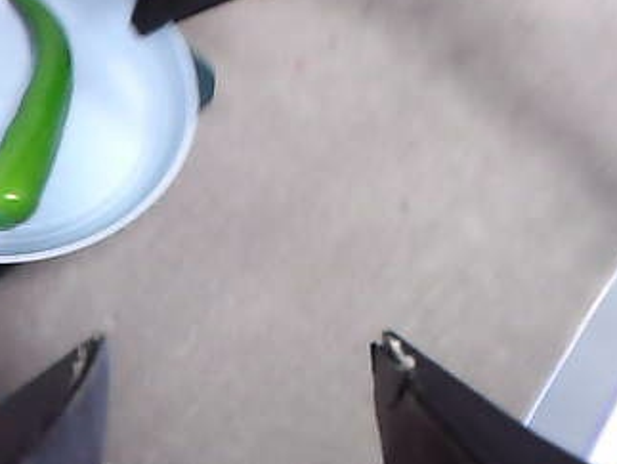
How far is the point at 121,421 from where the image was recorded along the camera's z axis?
46.1 cm

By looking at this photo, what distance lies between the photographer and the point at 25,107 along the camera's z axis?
51.3cm

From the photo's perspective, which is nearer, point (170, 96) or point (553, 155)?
point (170, 96)

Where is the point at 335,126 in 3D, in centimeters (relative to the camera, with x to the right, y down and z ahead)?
(1.8, -7.2, 59.5)

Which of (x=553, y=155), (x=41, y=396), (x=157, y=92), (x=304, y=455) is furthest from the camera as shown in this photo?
(x=553, y=155)

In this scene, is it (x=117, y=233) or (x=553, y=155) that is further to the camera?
(x=553, y=155)

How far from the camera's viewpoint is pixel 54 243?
1.617 ft

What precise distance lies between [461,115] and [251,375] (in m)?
0.253

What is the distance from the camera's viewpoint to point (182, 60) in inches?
21.86

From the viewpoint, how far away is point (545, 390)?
51.5 centimetres

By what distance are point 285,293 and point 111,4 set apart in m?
0.238

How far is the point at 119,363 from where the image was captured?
0.476 metres

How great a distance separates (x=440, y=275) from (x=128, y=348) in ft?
0.644

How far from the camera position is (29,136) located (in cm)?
50.0

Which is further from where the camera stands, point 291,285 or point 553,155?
point 553,155

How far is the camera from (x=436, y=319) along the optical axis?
0.529m

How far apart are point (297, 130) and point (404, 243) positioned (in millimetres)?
107

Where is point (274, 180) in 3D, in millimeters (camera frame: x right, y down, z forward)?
(-22, -34, 562)

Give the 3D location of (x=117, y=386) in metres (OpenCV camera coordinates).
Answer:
(-0.104, 0.084, 0.469)

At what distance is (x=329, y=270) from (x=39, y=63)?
0.224 meters

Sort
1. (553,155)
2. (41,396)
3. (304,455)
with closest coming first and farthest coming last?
(41,396) → (304,455) → (553,155)

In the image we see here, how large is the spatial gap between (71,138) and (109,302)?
4.62 inches

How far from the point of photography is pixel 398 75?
63.1 cm
